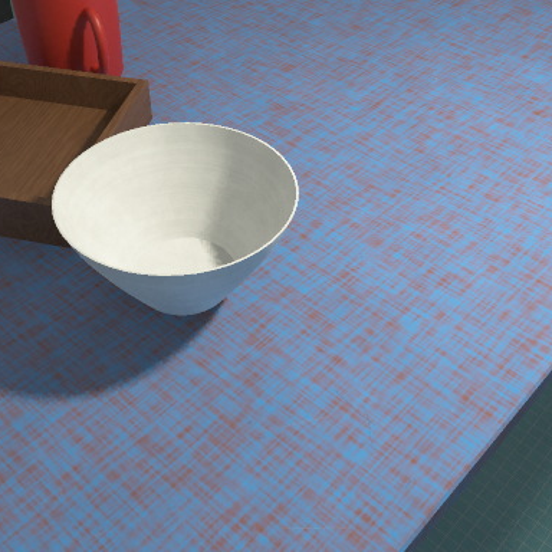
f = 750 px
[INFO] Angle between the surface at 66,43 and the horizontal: 88°
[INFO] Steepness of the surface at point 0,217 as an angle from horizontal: 90°
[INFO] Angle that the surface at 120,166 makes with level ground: 64°
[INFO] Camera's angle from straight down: 46°
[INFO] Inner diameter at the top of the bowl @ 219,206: 15.6 centimetres
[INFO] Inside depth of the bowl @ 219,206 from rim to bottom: 7.5 centimetres
